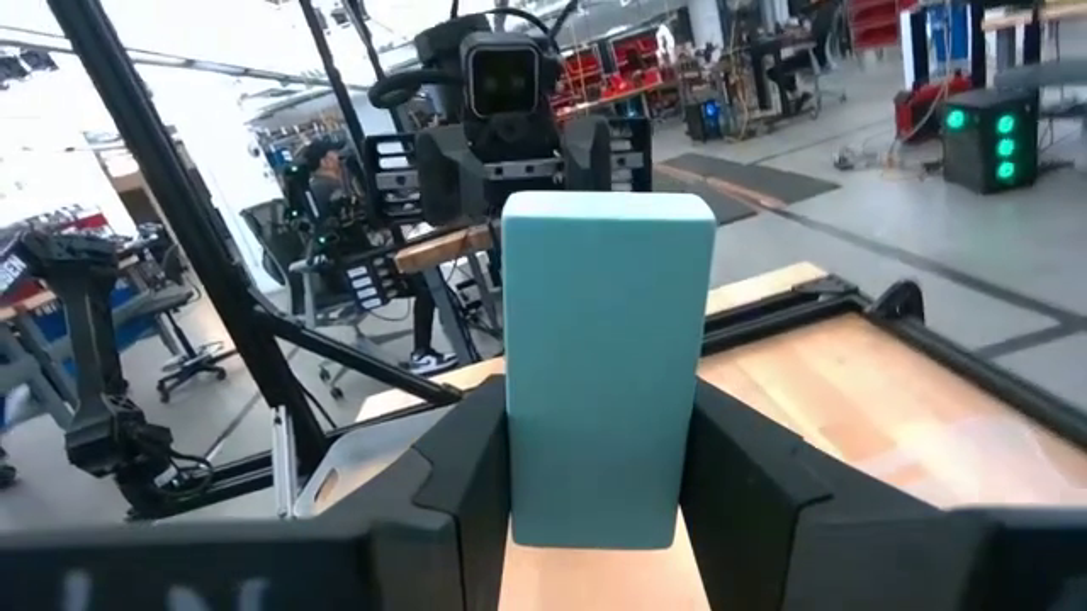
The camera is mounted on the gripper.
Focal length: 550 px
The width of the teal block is 0.030 meters.
